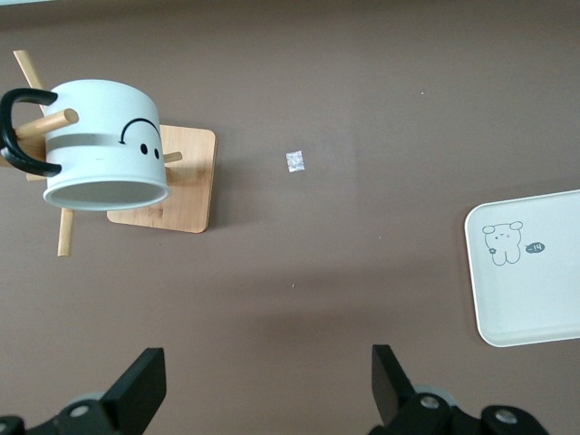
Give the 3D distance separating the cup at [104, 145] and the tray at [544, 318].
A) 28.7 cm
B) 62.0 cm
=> B
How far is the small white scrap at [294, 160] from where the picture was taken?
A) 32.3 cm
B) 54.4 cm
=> B
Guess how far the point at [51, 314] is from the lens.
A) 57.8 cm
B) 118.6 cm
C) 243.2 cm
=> A
